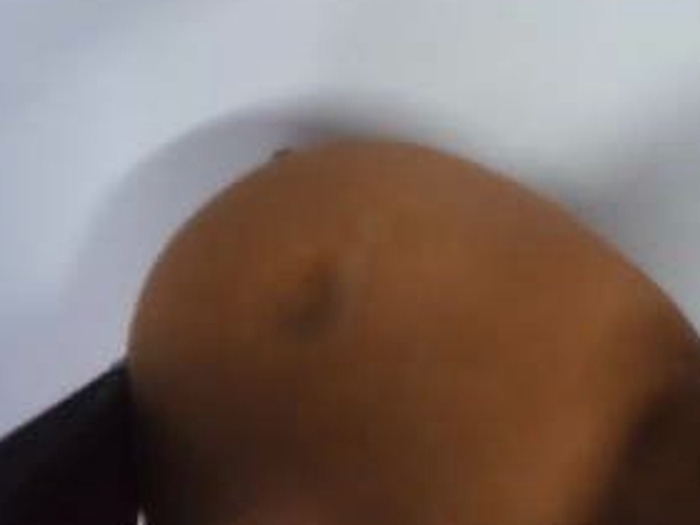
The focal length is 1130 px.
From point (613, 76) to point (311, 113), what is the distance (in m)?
0.045

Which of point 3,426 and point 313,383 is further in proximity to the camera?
point 3,426

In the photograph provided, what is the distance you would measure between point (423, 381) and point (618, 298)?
0.030 metres

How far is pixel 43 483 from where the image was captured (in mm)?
105

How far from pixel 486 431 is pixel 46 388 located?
3.07 inches

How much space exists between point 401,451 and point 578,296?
0.025 meters

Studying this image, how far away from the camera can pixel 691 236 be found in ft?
0.548

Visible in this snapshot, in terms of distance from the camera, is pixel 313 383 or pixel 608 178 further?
pixel 608 178

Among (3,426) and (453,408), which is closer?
(453,408)

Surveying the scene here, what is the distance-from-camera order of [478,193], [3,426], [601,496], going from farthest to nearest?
[3,426] > [478,193] > [601,496]

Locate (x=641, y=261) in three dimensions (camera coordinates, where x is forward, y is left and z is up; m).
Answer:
(0.165, -0.043, 0.000)

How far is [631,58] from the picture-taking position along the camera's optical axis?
0.544 feet

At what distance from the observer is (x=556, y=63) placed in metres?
0.165

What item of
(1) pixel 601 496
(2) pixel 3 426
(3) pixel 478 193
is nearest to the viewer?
(1) pixel 601 496

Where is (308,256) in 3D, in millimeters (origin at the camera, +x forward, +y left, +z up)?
(113, 4, 1)

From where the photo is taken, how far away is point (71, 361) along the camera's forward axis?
6.36 inches

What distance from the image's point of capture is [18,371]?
0.161 metres

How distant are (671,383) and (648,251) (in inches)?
2.12

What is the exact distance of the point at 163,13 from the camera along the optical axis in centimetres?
16.3

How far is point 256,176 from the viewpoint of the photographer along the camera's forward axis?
131 mm

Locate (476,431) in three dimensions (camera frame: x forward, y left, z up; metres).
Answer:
(0.105, -0.012, -0.015)

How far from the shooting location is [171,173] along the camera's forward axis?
6.40 inches

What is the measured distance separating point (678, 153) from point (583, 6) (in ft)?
0.087
